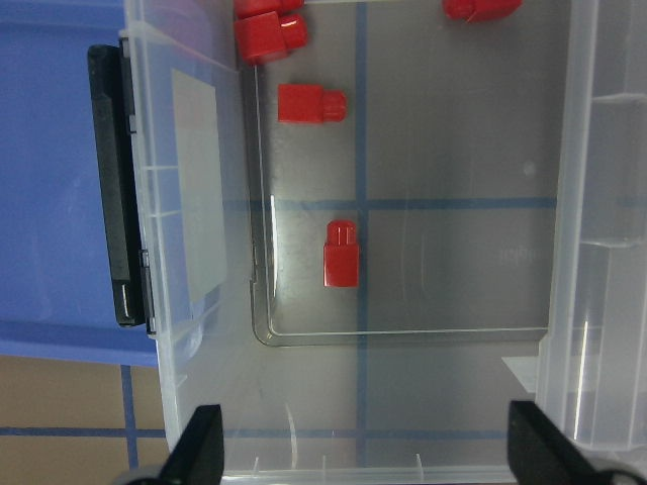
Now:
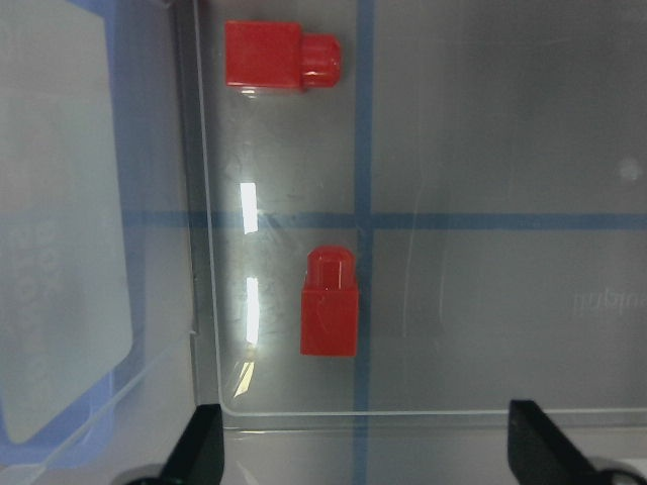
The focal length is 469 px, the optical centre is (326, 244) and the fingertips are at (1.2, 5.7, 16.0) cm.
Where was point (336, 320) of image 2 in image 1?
[345, 263]
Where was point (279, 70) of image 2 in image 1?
[310, 112]
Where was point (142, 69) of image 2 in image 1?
[228, 112]
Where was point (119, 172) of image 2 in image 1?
[221, 175]
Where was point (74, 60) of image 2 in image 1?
[205, 112]
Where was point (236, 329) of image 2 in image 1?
[280, 276]
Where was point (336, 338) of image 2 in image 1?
[345, 275]
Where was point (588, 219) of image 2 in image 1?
[506, 201]
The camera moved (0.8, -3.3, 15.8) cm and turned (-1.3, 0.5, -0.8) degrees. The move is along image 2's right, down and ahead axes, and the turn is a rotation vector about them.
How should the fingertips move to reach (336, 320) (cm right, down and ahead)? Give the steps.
Same point in image 1: (345, 263)
Lens distortion: small
Without the rotation = (345, 263) rotated by (1.3, -0.5, 0.8) degrees = (341, 253)
Shift in y = 253 - 320 = -67 px
Pixels from centre = 253 - 244 = 9 px
Depth = (focal length * move down - pixels from centre * move ahead) / shift = (469 * (-3.3) - 9 * 15.8) / (-67) = (-1547.7 - 142.2) / (-67) = -1689.9 / (-67) = 25.2 cm
Right of the camera = (x - centre x) * depth / focal length = (336 - 326) * 25.2 / 469 = 0.5 cm
Down from the camera = (y - centre y) * depth / focal length = (320 - 244) * 25.2 / 469 = 4.1 cm
From the fingertips = (right, down, depth) - fingertips = (0.5, 4.1, 25.2) - (1.2, 5.7, 16.0) = (-0.7, -1.6, 9.2) cm
Between the fingers? no
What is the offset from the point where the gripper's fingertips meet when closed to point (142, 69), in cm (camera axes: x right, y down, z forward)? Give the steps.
Same point in image 1: (228, 112)
Lens distortion: small
Without the rotation = (228, 112) rotated by (1.3, -0.5, 0.8) degrees = (225, 99)
Shift in x = 225 - 142 = 83 px
Pixels from centre = 225 - 326 = -101 px
Depth = (focal length * move right - pixels from centre * move ahead) / shift = (469 * 0.8 - (-101) * 15.8) / 83 = (375.2 - (-1595.8)) / 83 = 1971 / 83 = 23.7 cm
Right of the camera = (x - centre x) * depth / focal length = (142 - 326) * 23.7 / 469 = -9.3 cm
Down from the camera = (y - centre y) * depth / focal length = (69 - 244) * 23.7 / 469 = -8.8 cm
From the fingertips = (right, down, depth) - fingertips = (-9.3, -8.8, 23.7) - (1.2, 5.7, 16.0) = (-10.5, -14.5, 7.7) cm
Between the fingers? no
